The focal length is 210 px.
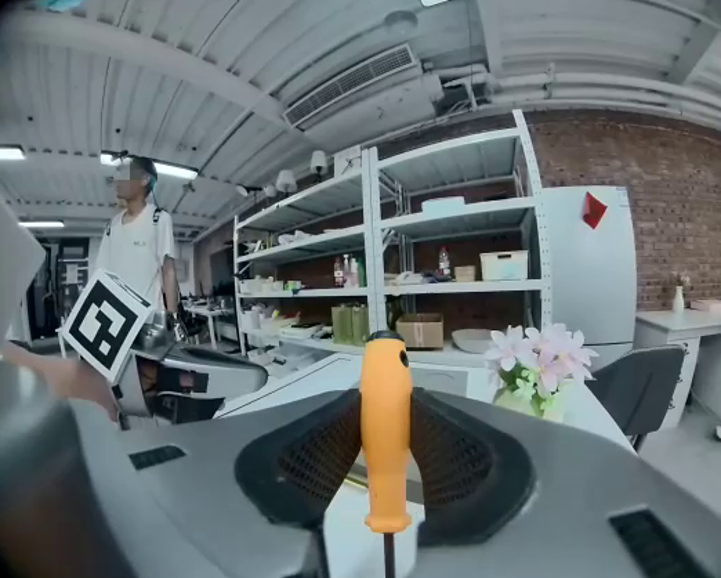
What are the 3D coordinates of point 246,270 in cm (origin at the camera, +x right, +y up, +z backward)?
(-146.3, 23.5, -254.7)

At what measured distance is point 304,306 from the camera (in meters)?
2.515

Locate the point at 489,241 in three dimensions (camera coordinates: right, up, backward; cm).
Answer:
(102.0, 38.4, -145.0)

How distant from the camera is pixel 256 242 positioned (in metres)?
2.438

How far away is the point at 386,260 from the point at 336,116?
140.6 centimetres

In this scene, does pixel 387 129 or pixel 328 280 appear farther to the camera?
pixel 328 280

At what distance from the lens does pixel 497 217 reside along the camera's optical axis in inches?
42.48

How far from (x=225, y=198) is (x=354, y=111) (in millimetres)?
3369

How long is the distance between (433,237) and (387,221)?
616 millimetres

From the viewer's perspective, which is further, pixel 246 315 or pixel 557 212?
pixel 246 315

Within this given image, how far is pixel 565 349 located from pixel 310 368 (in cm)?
68.7

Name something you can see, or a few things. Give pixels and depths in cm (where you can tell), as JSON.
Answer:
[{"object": "thin shaft", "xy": [388, 562]}, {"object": "handle", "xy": [386, 426], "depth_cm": 9.2}]

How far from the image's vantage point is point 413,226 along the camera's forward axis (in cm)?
126.1

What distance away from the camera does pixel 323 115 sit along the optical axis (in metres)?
1.613

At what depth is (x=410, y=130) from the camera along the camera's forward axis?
1641 millimetres

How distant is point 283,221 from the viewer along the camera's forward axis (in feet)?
7.804

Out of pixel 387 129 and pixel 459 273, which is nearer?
pixel 459 273

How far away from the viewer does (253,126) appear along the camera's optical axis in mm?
1911
